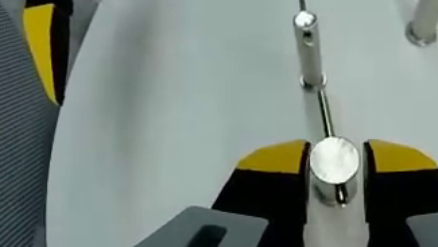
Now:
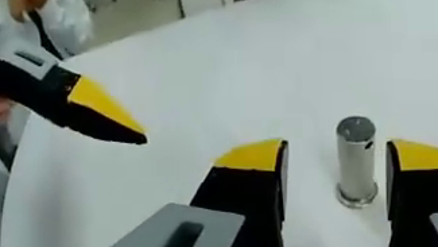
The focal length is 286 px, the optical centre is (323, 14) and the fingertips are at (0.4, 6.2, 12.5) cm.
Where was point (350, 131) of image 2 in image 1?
out of view
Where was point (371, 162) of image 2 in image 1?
out of view
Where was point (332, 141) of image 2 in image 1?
out of view
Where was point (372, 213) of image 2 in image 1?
[430, 54]
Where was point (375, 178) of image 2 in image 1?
[437, 29]
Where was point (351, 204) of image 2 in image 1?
[416, 41]
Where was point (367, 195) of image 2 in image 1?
[427, 38]
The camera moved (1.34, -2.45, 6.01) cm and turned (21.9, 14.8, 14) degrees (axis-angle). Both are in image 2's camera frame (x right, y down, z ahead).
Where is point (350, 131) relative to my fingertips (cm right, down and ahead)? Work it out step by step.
Match in image 1: out of view, so can't triangulate
Depth ~ 12.8 cm
Right of the camera ~ 1.3 cm
Down from the camera ~ 5.6 cm
From the fingertips = (right, down, depth) - fingertips = (1.3, 5.6, 12.8) - (0.4, 6.2, 12.5) = (0.9, -0.6, 0.3) cm
Between the fingers? yes
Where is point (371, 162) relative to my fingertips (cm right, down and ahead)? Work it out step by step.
Match in image 1: out of view, so can't triangulate
Depth ~ 13.4 cm
Right of the camera ~ 2.5 cm
Down from the camera ~ 7.8 cm
From the fingertips = (right, down, depth) - fingertips = (2.5, 7.8, 13.4) - (0.4, 6.2, 12.5) = (2.1, 1.6, 0.9) cm
Between the fingers? maybe
